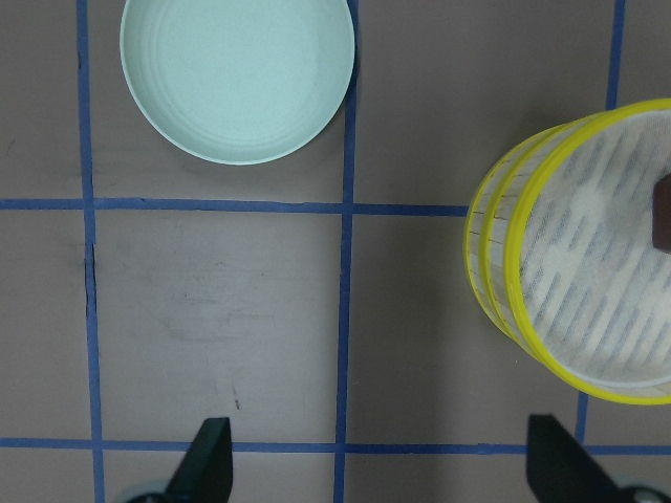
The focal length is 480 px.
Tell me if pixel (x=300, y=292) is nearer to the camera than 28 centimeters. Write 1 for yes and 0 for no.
0

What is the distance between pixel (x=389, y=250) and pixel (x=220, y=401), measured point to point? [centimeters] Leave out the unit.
22.3

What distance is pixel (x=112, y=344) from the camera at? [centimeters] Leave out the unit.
47.1

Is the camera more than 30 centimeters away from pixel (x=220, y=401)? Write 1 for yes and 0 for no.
1

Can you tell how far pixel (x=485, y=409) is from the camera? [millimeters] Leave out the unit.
484

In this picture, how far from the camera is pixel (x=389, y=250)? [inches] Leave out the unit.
18.3

